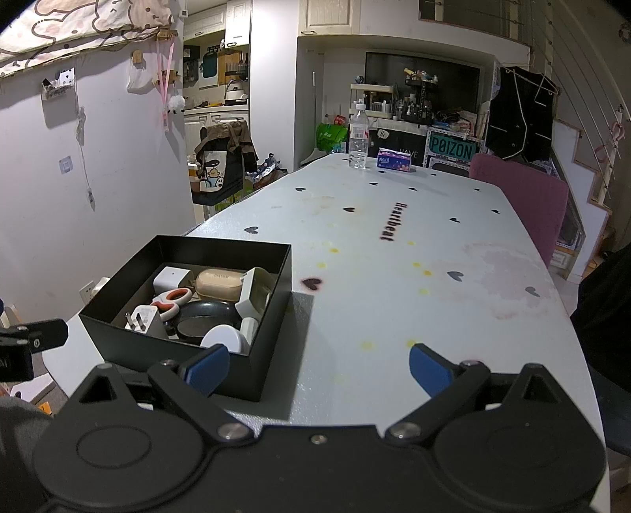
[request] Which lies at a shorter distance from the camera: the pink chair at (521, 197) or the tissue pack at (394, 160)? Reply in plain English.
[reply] The nearer one is the tissue pack.
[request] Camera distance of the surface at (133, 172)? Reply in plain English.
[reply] That's 100.8cm.
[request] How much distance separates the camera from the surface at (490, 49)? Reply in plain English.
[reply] About 121.7cm from the camera.
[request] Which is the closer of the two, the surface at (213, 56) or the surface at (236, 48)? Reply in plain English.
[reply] Closer: the surface at (236, 48)
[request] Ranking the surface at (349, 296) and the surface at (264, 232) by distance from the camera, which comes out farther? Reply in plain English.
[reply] I think the surface at (264, 232).
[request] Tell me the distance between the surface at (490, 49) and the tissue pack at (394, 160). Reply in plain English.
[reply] It comes to 134.8cm.
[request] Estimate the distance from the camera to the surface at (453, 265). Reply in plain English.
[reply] I'd estimate 45.7cm.
